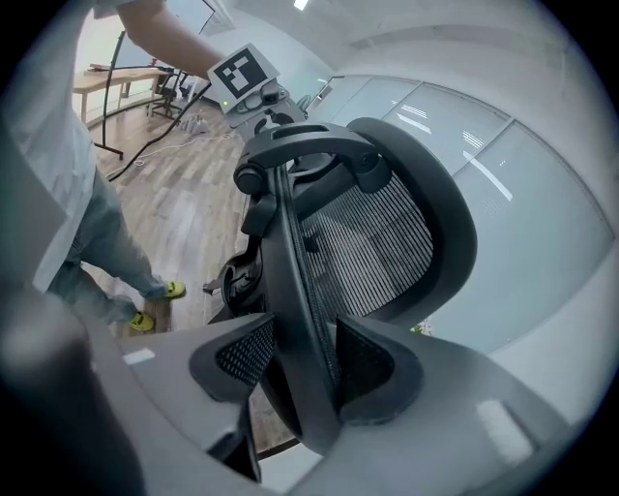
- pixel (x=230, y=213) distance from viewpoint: 1.286 m
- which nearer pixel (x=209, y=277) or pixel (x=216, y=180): pixel (x=209, y=277)
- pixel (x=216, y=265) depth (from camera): 0.950 m
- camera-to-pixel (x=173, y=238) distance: 0.822 m
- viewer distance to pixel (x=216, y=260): 0.976 m
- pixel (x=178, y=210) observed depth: 0.934 m
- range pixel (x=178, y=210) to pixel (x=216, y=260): 0.530 m
